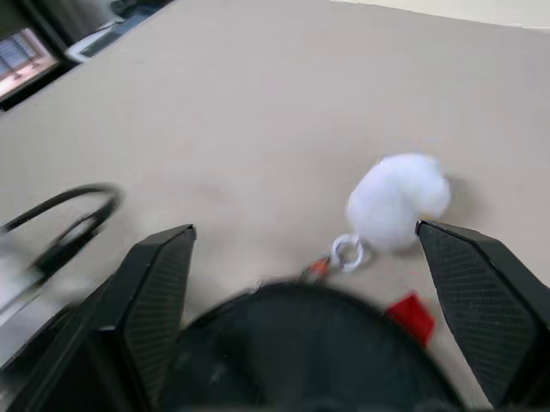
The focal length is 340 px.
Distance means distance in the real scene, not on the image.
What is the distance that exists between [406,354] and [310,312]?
55 millimetres

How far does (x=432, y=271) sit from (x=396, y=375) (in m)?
0.099

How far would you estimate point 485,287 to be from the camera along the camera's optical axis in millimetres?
71

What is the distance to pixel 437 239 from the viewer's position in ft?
0.310

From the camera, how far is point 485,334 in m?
0.071

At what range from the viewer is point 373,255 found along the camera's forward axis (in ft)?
0.738

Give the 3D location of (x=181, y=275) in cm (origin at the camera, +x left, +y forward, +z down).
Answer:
(2.4, 9.3, 1.9)

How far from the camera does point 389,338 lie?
0.179m

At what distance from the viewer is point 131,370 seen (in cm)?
6.2

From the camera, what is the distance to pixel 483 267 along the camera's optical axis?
0.072m

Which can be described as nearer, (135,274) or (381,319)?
(135,274)

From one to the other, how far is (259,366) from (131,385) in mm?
143

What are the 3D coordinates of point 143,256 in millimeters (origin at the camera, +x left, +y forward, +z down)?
(28, 74, 11)

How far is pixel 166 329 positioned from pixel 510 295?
0.072m

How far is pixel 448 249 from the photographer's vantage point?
0.289ft

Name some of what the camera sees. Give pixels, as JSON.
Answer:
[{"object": "white pompom", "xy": [397, 200]}]

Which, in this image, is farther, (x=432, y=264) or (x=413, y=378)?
(x=413, y=378)

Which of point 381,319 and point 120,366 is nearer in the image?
point 120,366
